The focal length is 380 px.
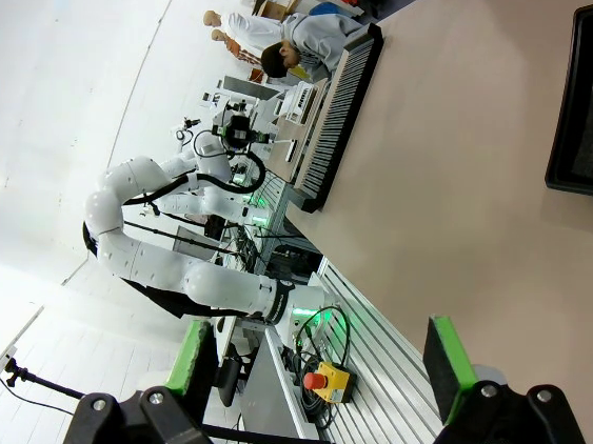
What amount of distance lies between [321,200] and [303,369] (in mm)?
457

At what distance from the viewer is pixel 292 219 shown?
1.105 metres

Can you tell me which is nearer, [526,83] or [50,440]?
[526,83]

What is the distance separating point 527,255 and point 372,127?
0.502 metres

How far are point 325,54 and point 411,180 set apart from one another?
6.772 ft

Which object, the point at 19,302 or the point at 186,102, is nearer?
the point at 19,302

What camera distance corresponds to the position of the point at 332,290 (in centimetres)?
103.1

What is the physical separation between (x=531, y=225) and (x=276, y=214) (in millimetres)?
1822

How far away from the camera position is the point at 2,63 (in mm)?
3849

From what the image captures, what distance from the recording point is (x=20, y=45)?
3.854m

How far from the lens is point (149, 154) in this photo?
476.3cm

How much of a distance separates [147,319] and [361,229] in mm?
4275

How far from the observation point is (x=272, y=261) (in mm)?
2398

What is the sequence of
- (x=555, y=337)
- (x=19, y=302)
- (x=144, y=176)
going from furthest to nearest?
(x=19, y=302) → (x=144, y=176) → (x=555, y=337)

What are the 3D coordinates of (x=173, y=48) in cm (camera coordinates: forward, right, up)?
(440.2, -161.3, 224.3)

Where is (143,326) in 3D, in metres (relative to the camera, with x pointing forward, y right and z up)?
(4.122, -1.808, -1.233)

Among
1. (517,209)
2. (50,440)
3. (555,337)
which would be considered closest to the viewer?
(555,337)

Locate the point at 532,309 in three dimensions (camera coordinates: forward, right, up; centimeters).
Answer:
(27.8, 20.3, -7.7)

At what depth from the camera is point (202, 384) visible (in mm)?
119

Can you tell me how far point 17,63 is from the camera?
3.923 meters

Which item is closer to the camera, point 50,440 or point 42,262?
point 50,440

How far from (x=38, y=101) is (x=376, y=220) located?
5380mm

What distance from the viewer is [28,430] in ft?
6.413
